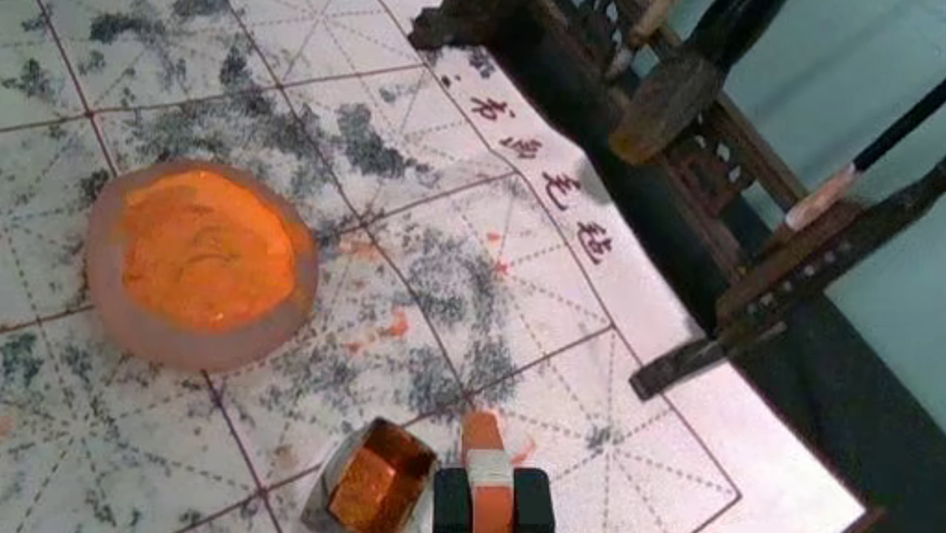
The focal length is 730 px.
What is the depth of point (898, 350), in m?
0.43
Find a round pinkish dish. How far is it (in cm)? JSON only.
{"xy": [184, 346], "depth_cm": 28.4}
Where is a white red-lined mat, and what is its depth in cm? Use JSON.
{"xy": [794, 509], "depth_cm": 34.4}
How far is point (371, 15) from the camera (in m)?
0.46
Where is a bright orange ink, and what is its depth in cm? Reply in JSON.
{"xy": [199, 251], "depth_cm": 30.7}
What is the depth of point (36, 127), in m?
0.33
